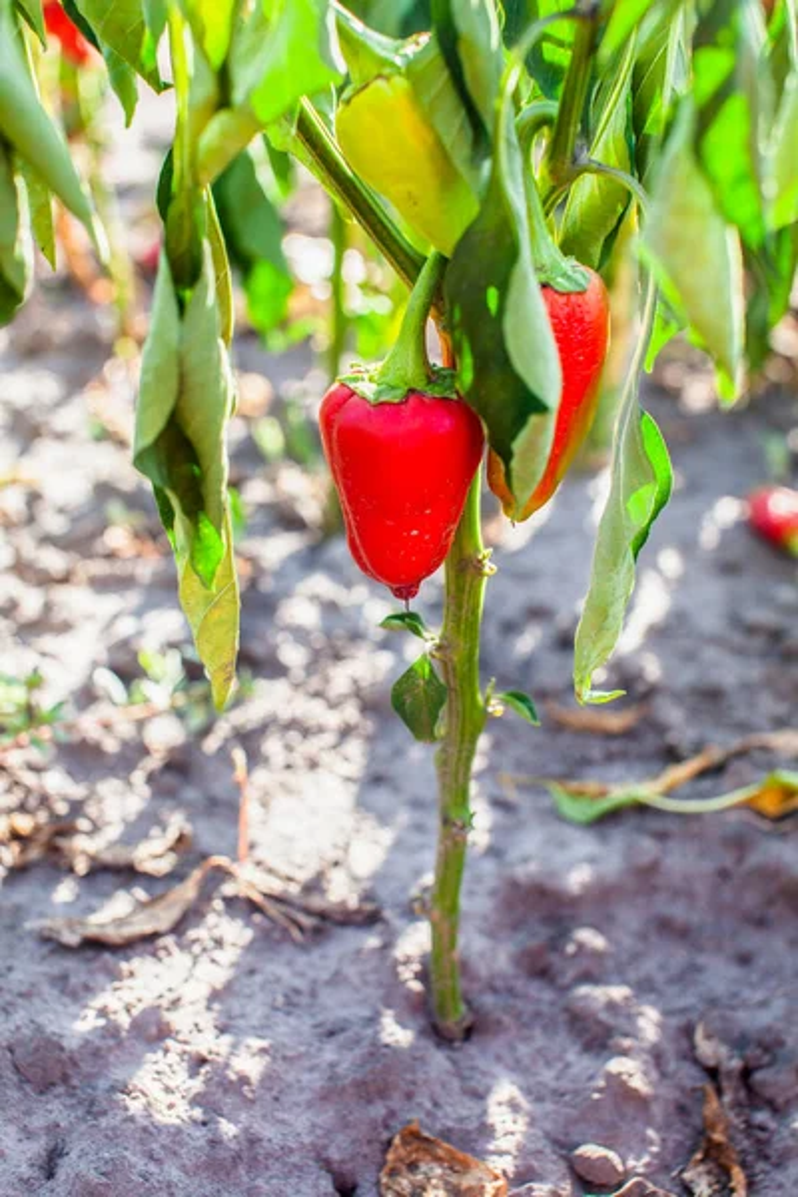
Checking the thick green stem seen at x=457, y=757 against the green leaf seen at x=505, y=322, the one with less depth is the green leaf.
The estimated depth of the dried brown leaf seen at x=134, y=918 from the camera is 88cm.
The ripe red pepper seen at x=577, y=386 has a depth from the camera of 66cm.
